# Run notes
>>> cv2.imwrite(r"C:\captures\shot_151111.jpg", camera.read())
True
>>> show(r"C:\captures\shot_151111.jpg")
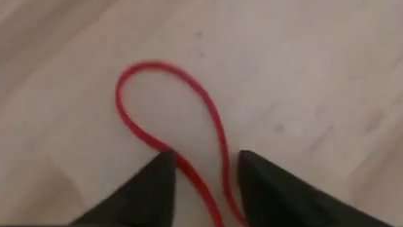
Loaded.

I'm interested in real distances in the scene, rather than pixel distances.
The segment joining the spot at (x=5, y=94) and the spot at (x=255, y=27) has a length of 9 cm.
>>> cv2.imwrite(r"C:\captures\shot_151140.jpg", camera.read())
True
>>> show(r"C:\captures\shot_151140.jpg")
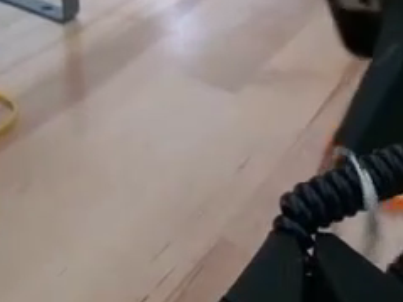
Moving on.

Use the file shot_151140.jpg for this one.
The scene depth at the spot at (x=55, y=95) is 30 cm.
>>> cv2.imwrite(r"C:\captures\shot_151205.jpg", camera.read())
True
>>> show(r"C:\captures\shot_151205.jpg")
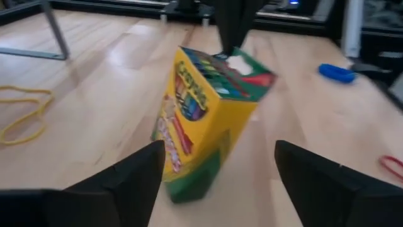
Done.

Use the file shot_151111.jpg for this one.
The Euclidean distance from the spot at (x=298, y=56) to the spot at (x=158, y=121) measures 6 cm.
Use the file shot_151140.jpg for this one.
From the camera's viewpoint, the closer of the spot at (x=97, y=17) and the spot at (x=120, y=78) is the spot at (x=120, y=78).
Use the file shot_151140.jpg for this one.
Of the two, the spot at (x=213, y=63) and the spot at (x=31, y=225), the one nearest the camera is the spot at (x=31, y=225).
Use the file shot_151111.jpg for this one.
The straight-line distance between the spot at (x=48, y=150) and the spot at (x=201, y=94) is 6 cm.
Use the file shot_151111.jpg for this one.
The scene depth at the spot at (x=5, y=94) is 11 cm.
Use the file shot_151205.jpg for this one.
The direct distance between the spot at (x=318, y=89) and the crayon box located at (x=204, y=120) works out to 27 cm.
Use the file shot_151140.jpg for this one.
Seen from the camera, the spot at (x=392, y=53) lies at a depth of 14 cm.
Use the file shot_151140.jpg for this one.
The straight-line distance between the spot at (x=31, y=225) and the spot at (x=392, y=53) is 16 cm.
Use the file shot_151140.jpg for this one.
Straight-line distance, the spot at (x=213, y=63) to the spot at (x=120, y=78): 6 cm.
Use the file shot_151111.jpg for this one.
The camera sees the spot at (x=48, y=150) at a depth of 11 cm.
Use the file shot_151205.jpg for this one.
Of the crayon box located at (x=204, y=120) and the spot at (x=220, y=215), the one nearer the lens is the crayon box located at (x=204, y=120).
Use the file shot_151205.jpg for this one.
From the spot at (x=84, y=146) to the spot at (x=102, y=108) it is 6 cm.
